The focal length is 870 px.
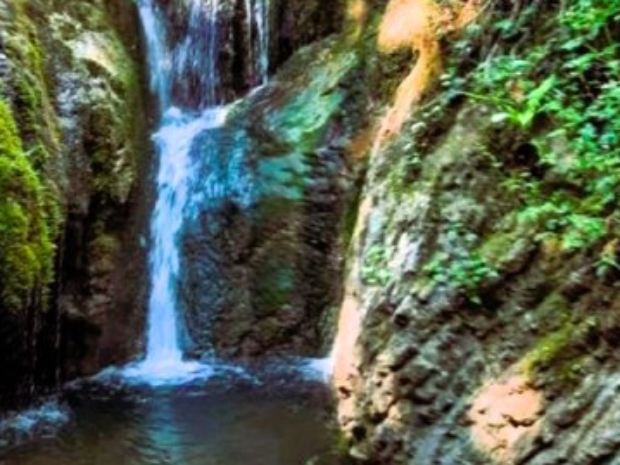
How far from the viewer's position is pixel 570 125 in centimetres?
358

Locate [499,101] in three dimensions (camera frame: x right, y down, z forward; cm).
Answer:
(87, -60, 395)

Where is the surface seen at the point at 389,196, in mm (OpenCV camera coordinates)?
(438, -201, 4781)

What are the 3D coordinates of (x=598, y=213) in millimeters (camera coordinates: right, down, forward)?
(1156, -77, 3488)

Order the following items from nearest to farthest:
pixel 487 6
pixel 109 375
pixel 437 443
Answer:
pixel 437 443
pixel 487 6
pixel 109 375

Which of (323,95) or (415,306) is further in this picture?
(323,95)

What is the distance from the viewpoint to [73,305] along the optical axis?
278 inches

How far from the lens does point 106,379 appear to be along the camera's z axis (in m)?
7.25

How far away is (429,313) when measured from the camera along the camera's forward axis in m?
4.07

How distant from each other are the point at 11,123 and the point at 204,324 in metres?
2.91

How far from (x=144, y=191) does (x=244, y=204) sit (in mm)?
967

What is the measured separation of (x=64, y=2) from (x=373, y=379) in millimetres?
5068

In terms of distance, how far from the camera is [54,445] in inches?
220

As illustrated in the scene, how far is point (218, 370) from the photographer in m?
7.61

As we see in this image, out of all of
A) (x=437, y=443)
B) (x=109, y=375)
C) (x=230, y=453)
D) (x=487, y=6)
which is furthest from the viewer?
(x=109, y=375)

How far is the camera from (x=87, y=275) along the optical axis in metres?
7.26

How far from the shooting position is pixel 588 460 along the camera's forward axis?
3.24m

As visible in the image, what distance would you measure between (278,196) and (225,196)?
57cm

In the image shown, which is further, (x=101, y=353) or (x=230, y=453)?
(x=101, y=353)

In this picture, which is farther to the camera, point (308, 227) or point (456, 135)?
point (308, 227)

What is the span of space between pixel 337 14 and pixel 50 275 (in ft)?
15.5

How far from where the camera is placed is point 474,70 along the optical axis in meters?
4.60

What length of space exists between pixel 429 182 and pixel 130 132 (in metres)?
4.21
